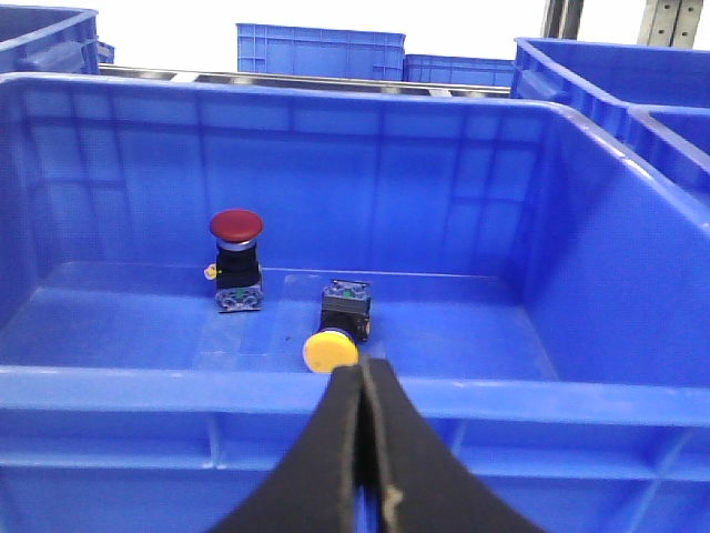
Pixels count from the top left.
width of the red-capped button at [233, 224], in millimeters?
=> Around 36 millimeters
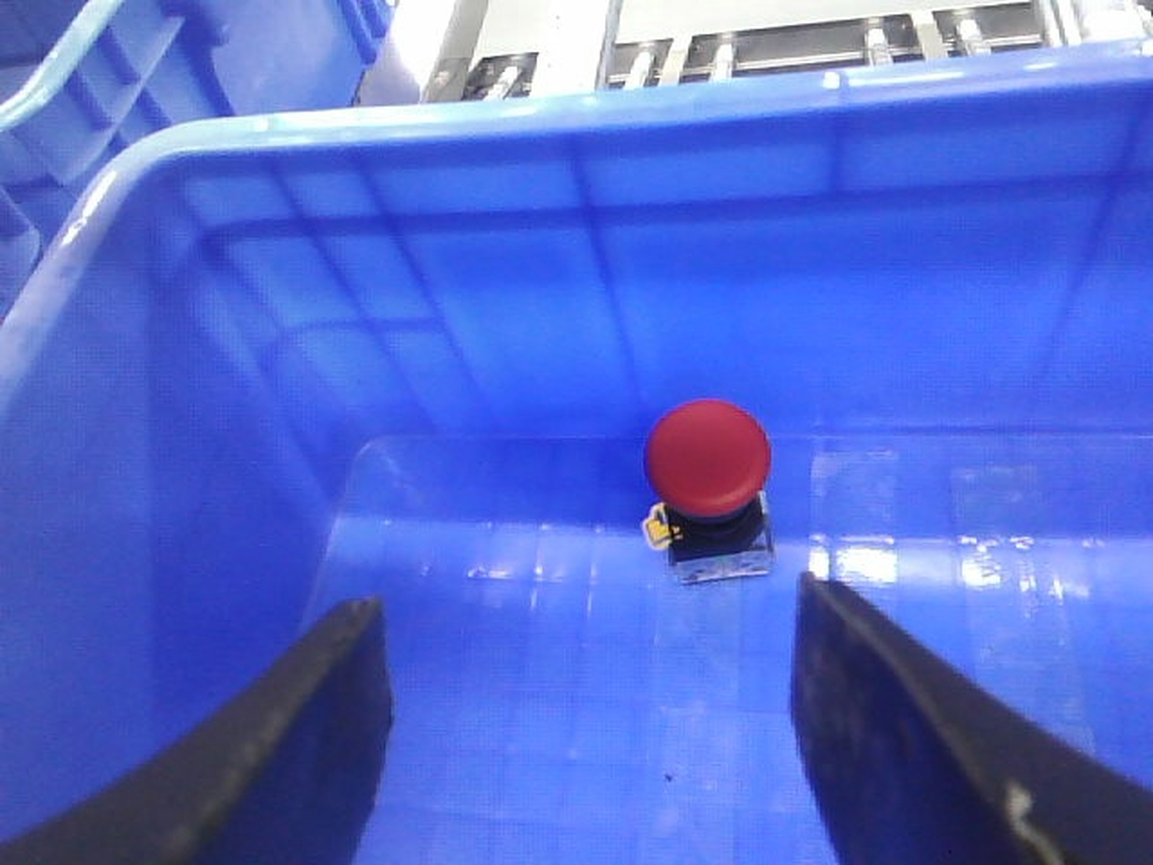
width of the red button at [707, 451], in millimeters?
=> Around 36 millimeters
